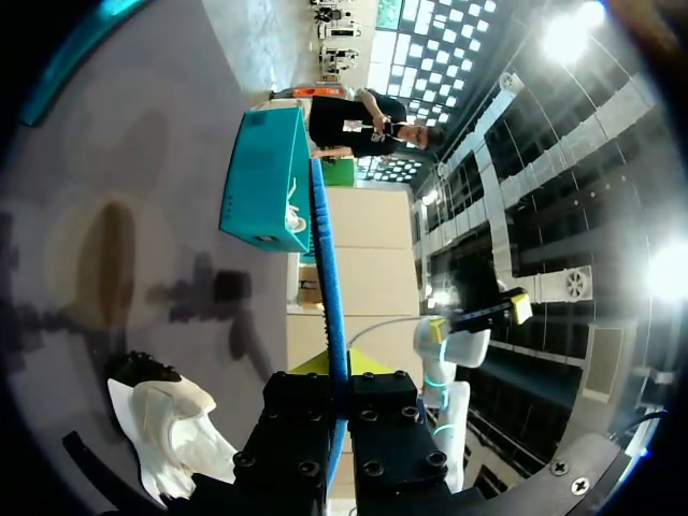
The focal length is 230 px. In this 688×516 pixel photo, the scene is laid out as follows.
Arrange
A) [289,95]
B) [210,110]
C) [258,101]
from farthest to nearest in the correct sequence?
[289,95]
[258,101]
[210,110]

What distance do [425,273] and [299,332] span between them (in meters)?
6.604

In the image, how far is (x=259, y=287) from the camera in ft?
2.177

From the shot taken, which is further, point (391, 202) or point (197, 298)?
point (391, 202)

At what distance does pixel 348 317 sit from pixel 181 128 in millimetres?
2266

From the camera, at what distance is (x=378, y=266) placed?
2.524m

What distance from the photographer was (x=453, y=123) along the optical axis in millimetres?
6248

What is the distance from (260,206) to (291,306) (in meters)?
1.307

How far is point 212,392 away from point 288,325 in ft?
6.500

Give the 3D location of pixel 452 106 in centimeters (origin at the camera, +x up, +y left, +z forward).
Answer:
(528.6, -372.1, 567.4)

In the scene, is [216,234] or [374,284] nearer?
[216,234]

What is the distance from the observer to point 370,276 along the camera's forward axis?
2.485 metres

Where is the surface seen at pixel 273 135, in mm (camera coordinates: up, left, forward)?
(275, 147, 420)

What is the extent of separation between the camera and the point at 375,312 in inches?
92.57

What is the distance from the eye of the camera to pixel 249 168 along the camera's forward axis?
0.414 metres

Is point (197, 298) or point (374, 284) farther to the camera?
point (374, 284)

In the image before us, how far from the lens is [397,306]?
235.9 cm

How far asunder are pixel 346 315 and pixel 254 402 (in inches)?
72.25

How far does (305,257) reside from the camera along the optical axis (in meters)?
1.683

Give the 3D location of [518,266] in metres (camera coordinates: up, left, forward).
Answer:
(-0.073, -4.659, 4.673)

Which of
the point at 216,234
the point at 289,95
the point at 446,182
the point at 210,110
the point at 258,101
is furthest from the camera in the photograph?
the point at 446,182

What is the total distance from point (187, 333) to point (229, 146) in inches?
14.78

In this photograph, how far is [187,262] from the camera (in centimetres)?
30.1
